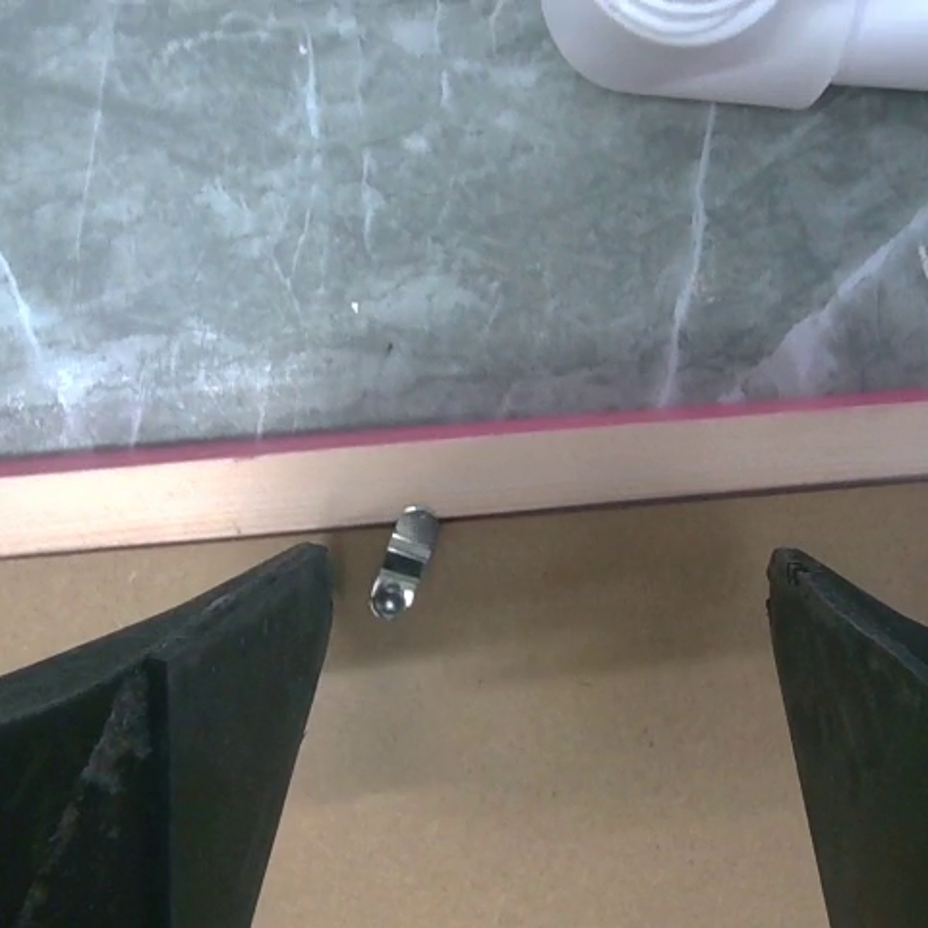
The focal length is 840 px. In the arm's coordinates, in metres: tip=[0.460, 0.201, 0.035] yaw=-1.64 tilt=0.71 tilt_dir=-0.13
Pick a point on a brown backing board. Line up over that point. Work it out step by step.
Brown backing board: at (548, 768)
Spot straight below the gripper: (544, 540)
Offset right in the image ≈ 0.000 m
Offset up in the image ≈ -0.049 m
Image right, in the arm's axes = (cos(yaw), sin(yaw)) = (cos(-1.64), sin(-1.64)) = (-0.069, -0.998)
Image up, in the arm's axes = (-sin(yaw), cos(yaw)) = (0.998, -0.069)
Move = offset right · image right + offset up · image up = 0.000 · (-0.069, -0.998) + (-0.049) · (0.998, -0.069) = (-0.049, 0.003) m
New position = tip + move = (0.460, 0.201) + (-0.049, 0.003) = (0.411, 0.204) m
Distance to move = √((-0.049)² + 0.003²) = 0.049 m
Lined up to begin with (within 0.02 m)? 0.049 ≥ 0.02, so no
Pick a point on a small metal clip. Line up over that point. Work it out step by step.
Small metal clip: at (410, 542)
Spot straight below the gripper: (544, 540)
Offset right in the image ≈ -0.025 m
Offset up in the image ≈ 0.002 m
Image right, in the arm's axes = (cos(yaw), sin(yaw)) = (cos(-1.64), sin(-1.64)) = (-0.069, -0.998)
Image up, in the arm's axes = (-sin(yaw), cos(yaw)) = (0.998, -0.069)
Move = offset right · image right + offset up · image up = -0.025 · (-0.069, -0.998) + 0.002 · (0.998, -0.069) = (0.004, 0.025) m
New position = tip + move = (0.460, 0.201) + (0.004, 0.025) = (0.464, 0.226) m
Distance to move = √(0.004² + 0.025²) = 0.025 m
Lined up to begin with (within 0.02 m)? 0.025 ≥ 0.02, so no
